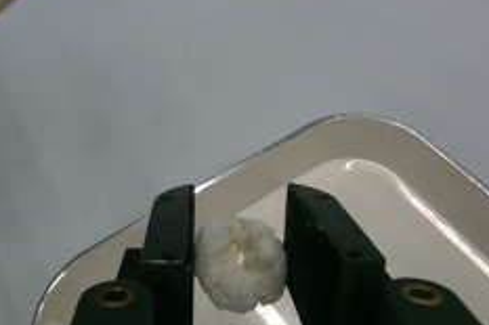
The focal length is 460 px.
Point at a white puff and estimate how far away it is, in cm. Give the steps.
Location: (238, 256)
Endpoints: (241, 219), (241, 311)
Size in pixels = 311 − 219 = 92 px
Actual size ≈ 1.7 cm
Depth = focal length × actual size / size in pixels = 460 × 1.7 / 92 = 8.5 cm
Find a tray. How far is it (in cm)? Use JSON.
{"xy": [452, 240], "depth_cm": 15.6}
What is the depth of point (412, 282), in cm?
7.1
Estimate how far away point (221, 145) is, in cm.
19.3
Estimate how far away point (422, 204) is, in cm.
16.5
